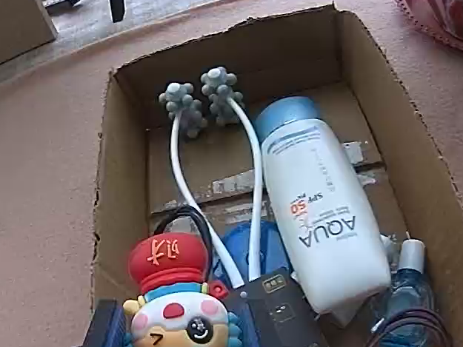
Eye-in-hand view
Sliding the bottle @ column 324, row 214 over to the cardboard box @ column 324, row 54 would move it in the image in this vertical direction: up.
In this photo, the way the cartoon figure charm must go, left or right, to reach the bottle is right.
In this photo, the way the cartoon figure charm must go, left or right, to reach the cardboard box @ column 324, row 54 is right.
toward the bottle, the camera-relative depth direction for the cartoon figure charm: farther
the bottle is the destination; in depth from the camera, the cardboard box @ column 324, row 54 goes closer
the on-screen vertical direction for getting the cartoon figure charm to the cardboard box @ column 324, row 54 is up
